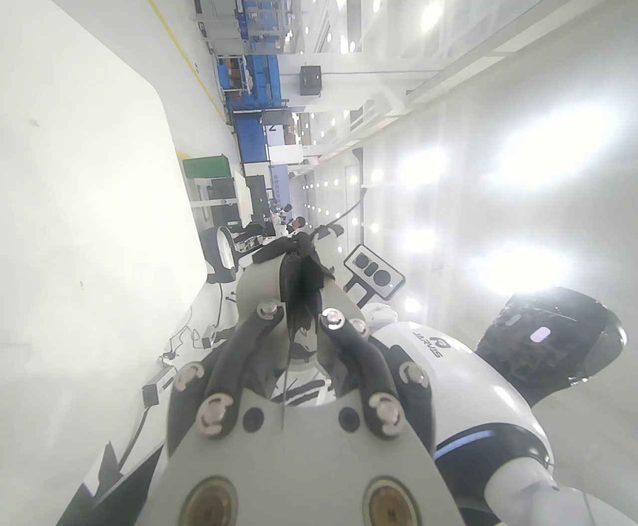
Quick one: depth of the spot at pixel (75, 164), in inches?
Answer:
Depth: 13.2 inches.
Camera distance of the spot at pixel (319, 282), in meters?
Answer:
About 0.119 meters.
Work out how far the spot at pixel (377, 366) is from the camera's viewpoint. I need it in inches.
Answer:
Close to 2.9 inches.
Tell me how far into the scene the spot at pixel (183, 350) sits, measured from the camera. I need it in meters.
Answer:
1.969 meters, roughly.
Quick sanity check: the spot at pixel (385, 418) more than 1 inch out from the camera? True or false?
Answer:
true
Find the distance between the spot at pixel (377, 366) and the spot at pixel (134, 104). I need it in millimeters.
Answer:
About 742 millimeters, straight-line.
